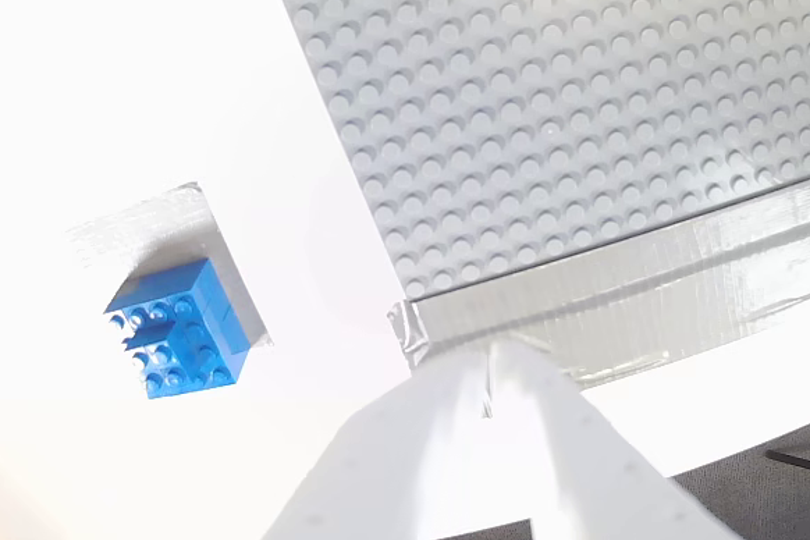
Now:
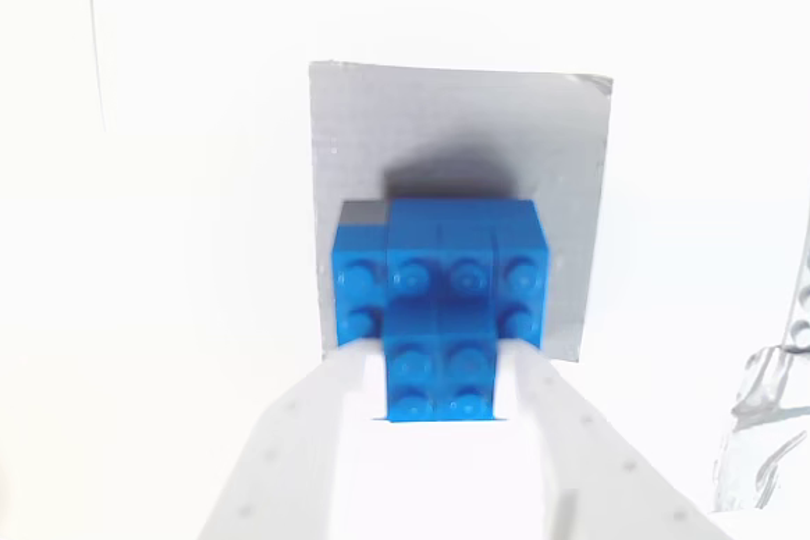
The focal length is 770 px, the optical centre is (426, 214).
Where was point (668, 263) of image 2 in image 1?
[286, 271]
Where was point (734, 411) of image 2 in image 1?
[401, 351]
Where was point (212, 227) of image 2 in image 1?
[63, 325]
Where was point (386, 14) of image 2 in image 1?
[82, 193]
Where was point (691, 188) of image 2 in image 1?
[272, 224]
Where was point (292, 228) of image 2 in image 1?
[96, 314]
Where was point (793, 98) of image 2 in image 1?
[308, 143]
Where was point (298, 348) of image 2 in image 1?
[131, 378]
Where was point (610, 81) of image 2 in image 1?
[195, 183]
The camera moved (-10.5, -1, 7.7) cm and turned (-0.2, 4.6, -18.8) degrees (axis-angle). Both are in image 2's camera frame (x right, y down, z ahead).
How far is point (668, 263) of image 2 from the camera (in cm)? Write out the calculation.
In image 1: (286, 271)
Lens distortion: too large to triangulate
Estimated depth: about 13.6 cm
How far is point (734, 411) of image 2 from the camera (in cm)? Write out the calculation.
In image 1: (401, 351)
Lens distortion: too large to triangulate
Estimated depth: about 14.9 cm
